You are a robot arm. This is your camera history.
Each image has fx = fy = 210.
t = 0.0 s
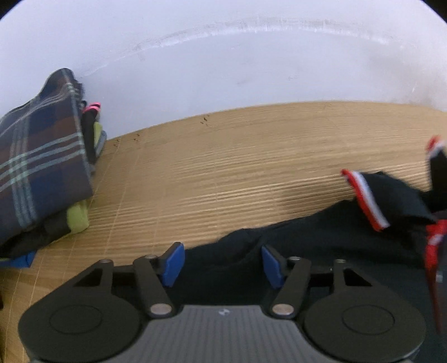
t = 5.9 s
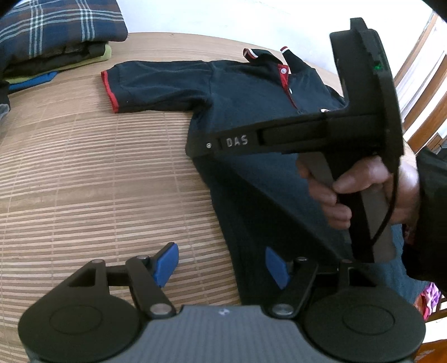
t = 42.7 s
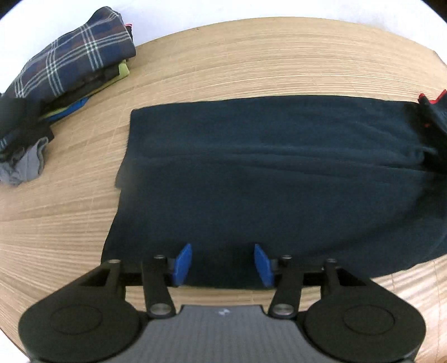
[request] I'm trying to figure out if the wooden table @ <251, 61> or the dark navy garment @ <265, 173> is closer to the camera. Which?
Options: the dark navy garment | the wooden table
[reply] the dark navy garment
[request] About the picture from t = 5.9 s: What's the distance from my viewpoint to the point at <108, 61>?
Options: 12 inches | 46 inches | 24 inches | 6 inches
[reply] 12 inches
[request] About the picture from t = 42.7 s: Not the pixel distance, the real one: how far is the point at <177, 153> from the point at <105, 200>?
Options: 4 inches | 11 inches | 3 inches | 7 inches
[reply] 4 inches
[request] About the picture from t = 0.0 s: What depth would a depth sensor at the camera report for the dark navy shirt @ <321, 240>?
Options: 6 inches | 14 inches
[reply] 6 inches
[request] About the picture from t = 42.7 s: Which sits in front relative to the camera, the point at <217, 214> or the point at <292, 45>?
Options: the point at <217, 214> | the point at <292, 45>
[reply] the point at <217, 214>
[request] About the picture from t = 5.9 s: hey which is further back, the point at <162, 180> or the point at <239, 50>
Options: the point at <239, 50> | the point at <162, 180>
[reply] the point at <239, 50>
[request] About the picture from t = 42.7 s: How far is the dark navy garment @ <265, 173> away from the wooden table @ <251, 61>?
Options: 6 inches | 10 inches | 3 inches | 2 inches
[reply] 10 inches
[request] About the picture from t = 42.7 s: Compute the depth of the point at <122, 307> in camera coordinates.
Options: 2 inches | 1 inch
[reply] 2 inches
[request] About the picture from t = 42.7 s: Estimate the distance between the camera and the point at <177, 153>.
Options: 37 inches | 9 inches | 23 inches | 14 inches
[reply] 9 inches
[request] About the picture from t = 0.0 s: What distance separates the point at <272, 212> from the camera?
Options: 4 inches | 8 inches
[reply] 8 inches
